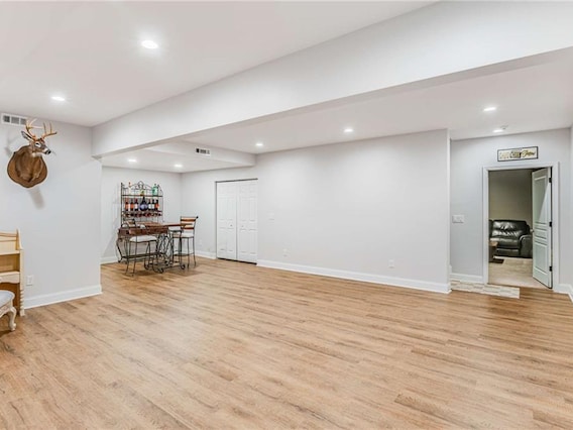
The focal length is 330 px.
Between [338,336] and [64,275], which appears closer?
[338,336]

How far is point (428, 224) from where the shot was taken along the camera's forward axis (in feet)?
17.9

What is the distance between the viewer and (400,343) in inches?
128

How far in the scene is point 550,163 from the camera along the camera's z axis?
5.39 m

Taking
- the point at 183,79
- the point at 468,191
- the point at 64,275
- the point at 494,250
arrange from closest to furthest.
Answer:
1. the point at 183,79
2. the point at 64,275
3. the point at 468,191
4. the point at 494,250

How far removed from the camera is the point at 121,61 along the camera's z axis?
2682 millimetres

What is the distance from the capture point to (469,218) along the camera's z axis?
599cm

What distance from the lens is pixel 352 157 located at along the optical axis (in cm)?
626

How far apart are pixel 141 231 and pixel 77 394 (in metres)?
5.58

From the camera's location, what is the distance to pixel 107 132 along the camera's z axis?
457 cm

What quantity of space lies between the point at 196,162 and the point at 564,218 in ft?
22.2

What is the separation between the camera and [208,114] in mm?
3230

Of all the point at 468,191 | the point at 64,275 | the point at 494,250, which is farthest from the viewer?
the point at 494,250

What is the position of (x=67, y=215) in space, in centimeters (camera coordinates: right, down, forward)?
(-320, 1, 464)

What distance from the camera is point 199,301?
468cm

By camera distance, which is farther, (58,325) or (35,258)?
(35,258)

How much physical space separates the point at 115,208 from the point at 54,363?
19.9 ft

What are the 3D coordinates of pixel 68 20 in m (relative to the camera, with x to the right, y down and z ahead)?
(-1.42, -1.26, 2.07)

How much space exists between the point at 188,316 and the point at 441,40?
3.74m

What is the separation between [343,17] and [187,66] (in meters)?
1.41

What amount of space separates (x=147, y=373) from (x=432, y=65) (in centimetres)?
302

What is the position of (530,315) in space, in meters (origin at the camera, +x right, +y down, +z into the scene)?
(3.03, 1.25, 4.20)

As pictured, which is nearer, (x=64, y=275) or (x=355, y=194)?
(x=64, y=275)
